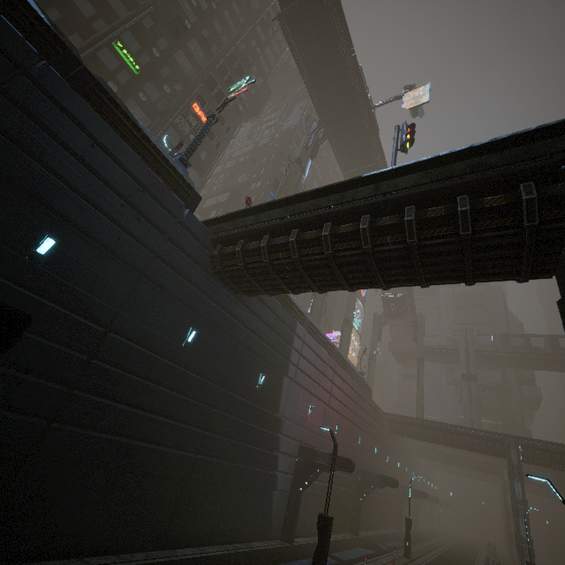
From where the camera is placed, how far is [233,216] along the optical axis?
40.6 feet

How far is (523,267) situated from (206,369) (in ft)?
39.8

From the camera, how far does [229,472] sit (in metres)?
13.3

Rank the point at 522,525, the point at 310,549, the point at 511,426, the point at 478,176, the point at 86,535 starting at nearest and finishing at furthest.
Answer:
the point at 478,176 → the point at 86,535 → the point at 310,549 → the point at 522,525 → the point at 511,426

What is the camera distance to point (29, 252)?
26.1ft

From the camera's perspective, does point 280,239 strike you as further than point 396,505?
No

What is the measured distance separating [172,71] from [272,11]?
78.7 feet

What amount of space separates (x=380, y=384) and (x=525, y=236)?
75.0 meters

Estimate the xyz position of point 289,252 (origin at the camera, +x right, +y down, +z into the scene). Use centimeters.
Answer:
(25, -112, 1067)

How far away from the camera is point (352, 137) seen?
3444cm

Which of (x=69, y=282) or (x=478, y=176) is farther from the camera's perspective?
(x=69, y=282)

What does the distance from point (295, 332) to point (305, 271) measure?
9067mm

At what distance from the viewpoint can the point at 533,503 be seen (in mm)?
64875

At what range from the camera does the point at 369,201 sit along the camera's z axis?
928 centimetres

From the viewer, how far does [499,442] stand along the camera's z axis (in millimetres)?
30531

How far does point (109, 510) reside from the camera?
9164mm

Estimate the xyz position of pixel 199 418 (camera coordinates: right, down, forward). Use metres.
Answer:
(-3.57, 5.80, 12.09)

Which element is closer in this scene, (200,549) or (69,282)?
(69,282)

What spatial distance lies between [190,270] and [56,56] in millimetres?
8109

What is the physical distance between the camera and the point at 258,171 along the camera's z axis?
39562 mm

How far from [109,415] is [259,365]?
26.7ft

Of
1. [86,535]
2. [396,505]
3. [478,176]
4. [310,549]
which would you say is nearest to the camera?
[478,176]

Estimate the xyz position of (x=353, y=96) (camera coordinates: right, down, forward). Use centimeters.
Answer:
(773, -2022, 3073)
